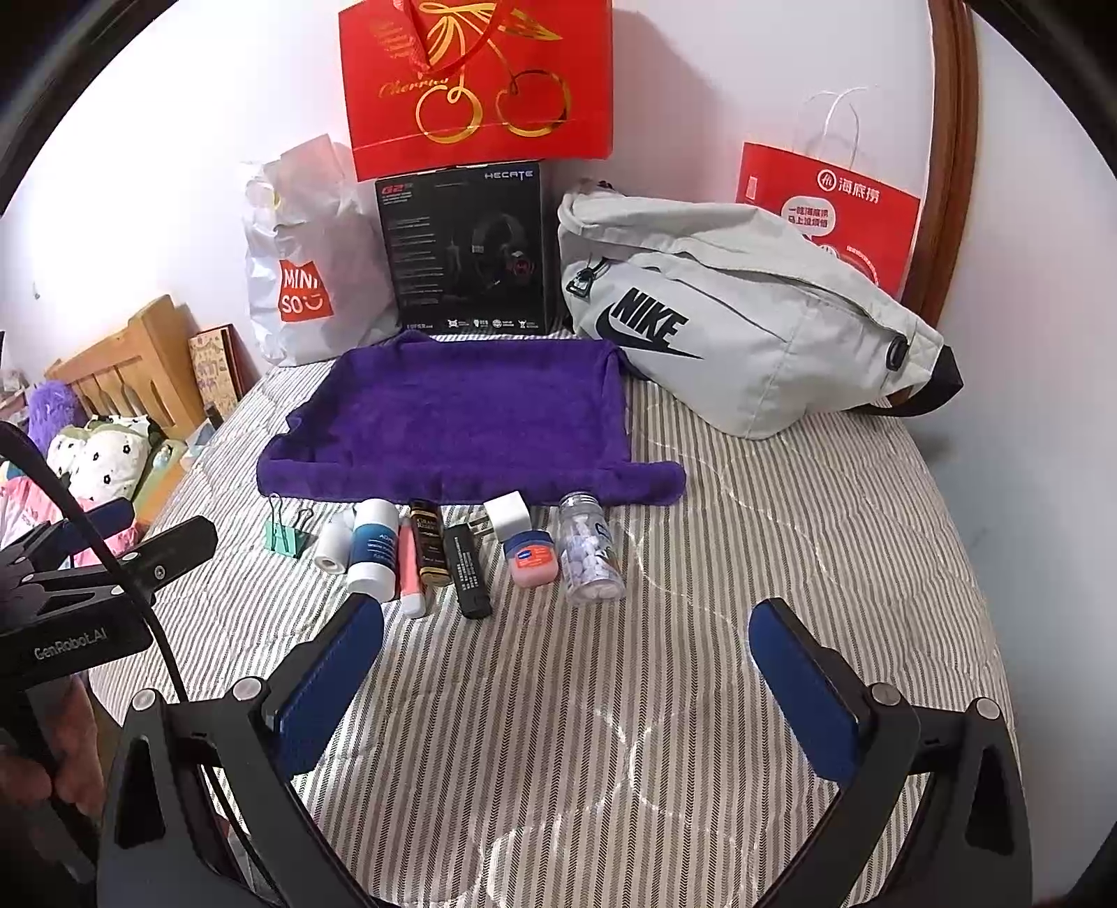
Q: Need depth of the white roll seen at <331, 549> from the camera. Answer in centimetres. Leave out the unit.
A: 29.1
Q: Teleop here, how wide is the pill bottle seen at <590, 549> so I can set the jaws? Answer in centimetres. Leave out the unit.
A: 3.8
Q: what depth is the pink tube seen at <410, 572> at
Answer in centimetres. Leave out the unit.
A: 29.2
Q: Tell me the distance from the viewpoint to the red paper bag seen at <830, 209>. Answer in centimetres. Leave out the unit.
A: 35.6
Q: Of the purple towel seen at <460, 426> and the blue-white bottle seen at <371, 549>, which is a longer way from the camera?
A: purple towel
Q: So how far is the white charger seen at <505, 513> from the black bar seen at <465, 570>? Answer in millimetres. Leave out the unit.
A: 51
